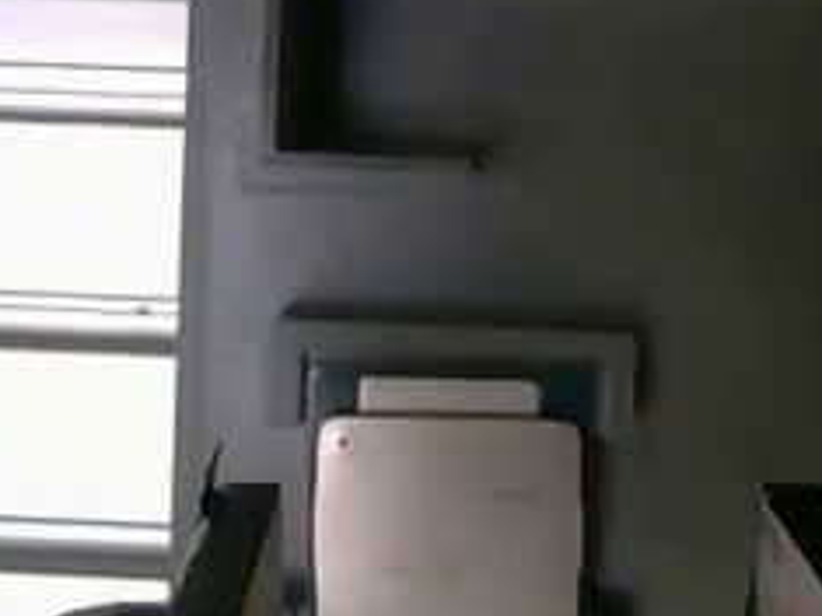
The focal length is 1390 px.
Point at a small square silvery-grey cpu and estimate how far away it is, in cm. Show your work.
Pixel: (445, 512)
Endpoints: (313, 546), (582, 546)
Size in the image = 582 − 313 = 269 px
Real size ≈ 4.2 cm
Depth = focal length × real size ÷ size in the image = 1390 × 4.2 ÷ 269 = 21.7 cm
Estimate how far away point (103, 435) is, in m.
0.240
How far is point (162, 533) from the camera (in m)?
0.241
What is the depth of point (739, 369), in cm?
23.0
